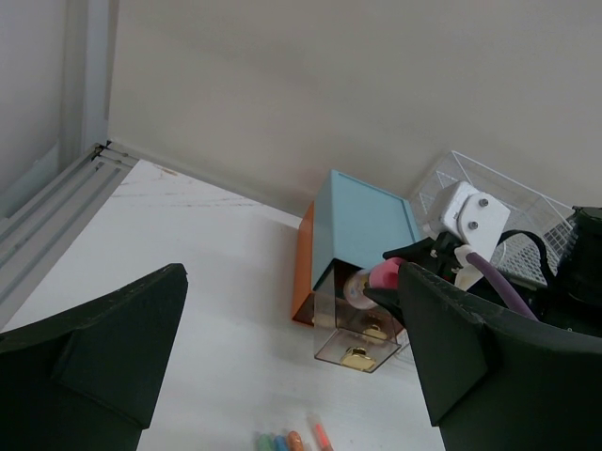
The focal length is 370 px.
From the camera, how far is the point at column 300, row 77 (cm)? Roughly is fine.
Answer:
~62 cm
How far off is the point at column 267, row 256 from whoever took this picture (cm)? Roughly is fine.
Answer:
~64 cm
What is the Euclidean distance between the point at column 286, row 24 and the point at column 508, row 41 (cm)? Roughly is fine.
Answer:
~35 cm
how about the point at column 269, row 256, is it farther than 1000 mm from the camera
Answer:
no
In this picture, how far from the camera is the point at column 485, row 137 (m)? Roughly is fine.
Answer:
~0.67 m
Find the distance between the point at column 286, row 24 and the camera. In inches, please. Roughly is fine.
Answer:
~22 in
